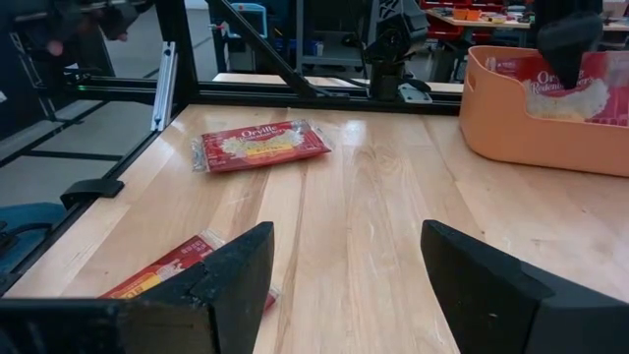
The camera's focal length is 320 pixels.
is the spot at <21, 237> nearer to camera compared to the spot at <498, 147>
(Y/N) Y
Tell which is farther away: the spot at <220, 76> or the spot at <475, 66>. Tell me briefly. That's the spot at <220, 76>.
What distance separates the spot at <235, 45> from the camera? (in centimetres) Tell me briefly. Approximately 242.8 cm.
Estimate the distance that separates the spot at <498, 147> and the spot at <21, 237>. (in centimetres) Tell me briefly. They're about 52.8 cm apart.
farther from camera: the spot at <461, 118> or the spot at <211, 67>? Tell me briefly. The spot at <211, 67> is further away.
